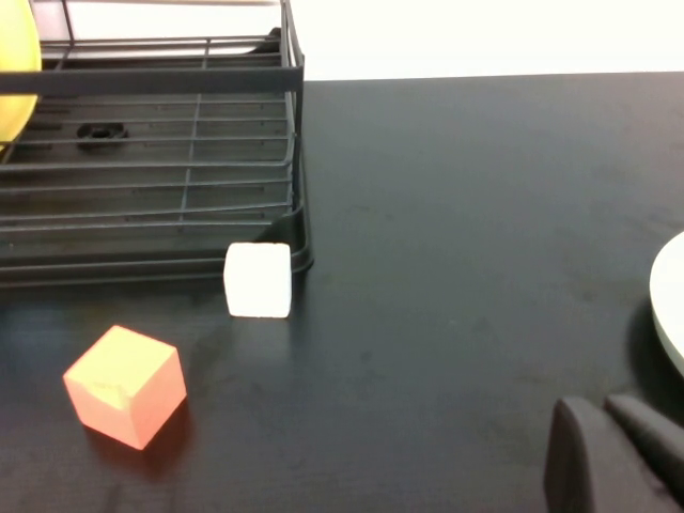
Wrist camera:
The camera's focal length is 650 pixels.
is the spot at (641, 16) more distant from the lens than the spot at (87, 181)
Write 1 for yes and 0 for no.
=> 1
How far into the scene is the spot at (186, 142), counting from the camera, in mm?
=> 518
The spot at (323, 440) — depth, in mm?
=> 321
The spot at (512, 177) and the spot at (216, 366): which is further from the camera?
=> spot at (512, 177)
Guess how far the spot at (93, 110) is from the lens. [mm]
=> 552
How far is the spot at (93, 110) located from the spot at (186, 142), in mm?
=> 98
